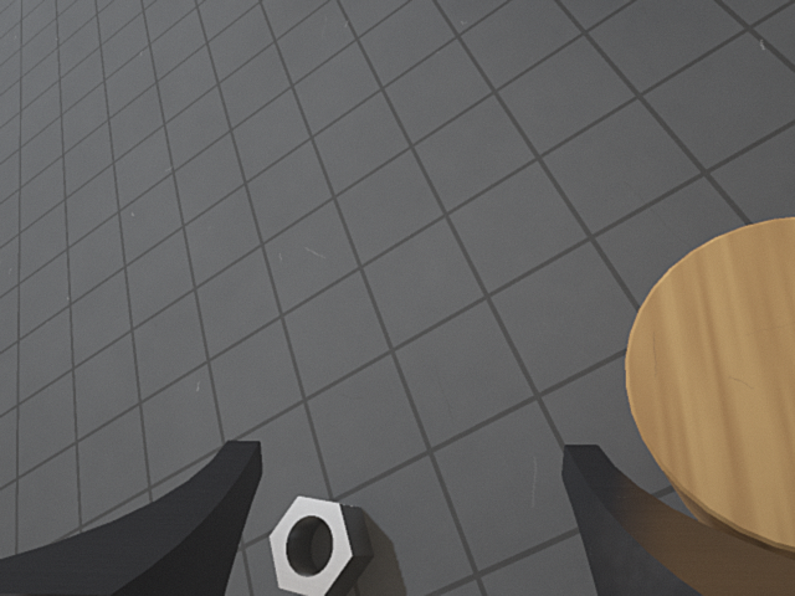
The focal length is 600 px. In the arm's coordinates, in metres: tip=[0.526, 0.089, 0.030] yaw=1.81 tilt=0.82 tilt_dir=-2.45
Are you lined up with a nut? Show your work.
Nut: at (299, 548)
Where the gripper would land, going straight down: (532, 499)
Gap right in the picture ≈ -0.072 m
Gap up in the picture ≈ -0.013 m
Picture right, in the arm's axes = (cos(yaw), sin(yaw)) = (cos(1.81), sin(1.81)) = (-0.237, 0.972)
Picture up, in the arm's axes = (-sin(yaw), cos(yaw)) = (-0.972, -0.237)
Move = gap right · picture right + gap up · picture up = -0.072 · (-0.237, 0.972) + (-0.013) · (-0.972, -0.237) = (0.030, -0.067) m
Goal = tip + move = (0.526, 0.089) + (0.030, -0.067) = (0.556, 0.022) m
Distance to move = √(0.030² + (-0.067)²) = 0.073 m
Lined up (within 0.02 m)? 0.073 ≥ 0.02, so no
